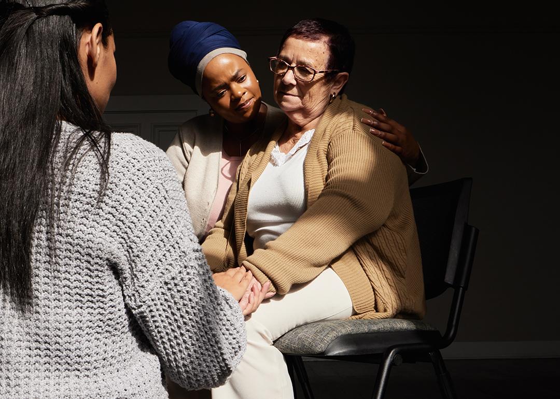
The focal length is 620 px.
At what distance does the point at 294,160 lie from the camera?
1.70 meters

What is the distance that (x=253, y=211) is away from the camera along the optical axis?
65.9 inches

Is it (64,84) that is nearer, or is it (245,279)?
(64,84)

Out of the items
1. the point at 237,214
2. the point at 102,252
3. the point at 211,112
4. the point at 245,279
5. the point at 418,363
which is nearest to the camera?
the point at 102,252

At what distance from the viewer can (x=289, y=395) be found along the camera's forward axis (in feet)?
4.23

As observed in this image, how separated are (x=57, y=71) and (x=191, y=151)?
1.17 metres

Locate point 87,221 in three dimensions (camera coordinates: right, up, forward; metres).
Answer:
(-0.26, -0.03, 0.84)

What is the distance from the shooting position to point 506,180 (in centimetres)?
479

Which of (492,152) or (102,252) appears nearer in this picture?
(102,252)

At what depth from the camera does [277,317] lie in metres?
1.36

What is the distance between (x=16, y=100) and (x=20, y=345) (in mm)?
340

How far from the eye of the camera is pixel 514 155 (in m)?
4.82

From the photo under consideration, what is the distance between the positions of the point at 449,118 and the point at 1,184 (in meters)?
4.35

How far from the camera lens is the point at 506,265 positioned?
15.5 ft

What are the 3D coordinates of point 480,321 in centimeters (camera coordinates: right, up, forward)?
(151, -92, 466)

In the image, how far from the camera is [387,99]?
189 inches

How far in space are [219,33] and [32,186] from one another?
1261 mm

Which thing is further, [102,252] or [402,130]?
[402,130]

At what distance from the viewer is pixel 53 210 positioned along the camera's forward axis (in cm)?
83

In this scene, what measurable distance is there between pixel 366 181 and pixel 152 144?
2.31 feet

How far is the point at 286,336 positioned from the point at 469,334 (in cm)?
363

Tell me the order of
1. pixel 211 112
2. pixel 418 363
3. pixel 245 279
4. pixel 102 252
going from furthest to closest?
pixel 418 363
pixel 211 112
pixel 245 279
pixel 102 252

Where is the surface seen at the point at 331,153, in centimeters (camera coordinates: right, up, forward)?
(13, 12, 161)
